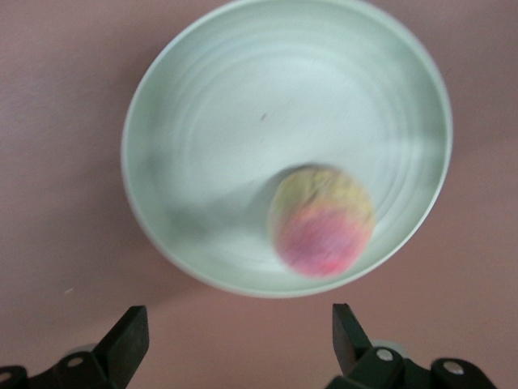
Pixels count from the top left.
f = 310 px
Prompt: remaining end effector advance to the dull pinkish-tan peach? A rough figure will do. Reply in plain English.
Response: Close to 6 cm.

Prompt: Tell me whether the dull pinkish-tan peach is left or right of the end effector. Reply in plain English.
Response: right

